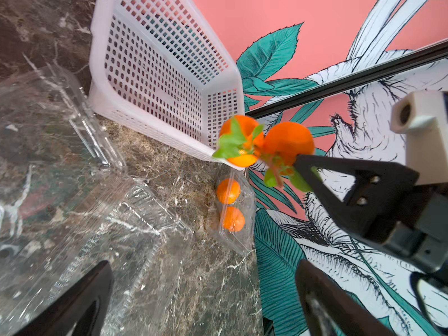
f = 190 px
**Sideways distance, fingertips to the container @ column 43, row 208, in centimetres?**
left: 17.8

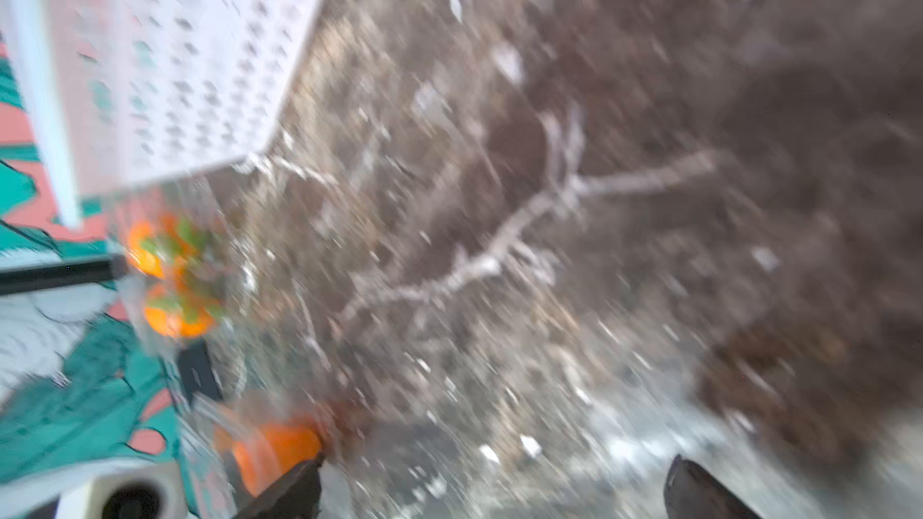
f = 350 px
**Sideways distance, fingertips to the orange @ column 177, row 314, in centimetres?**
left: 30.9

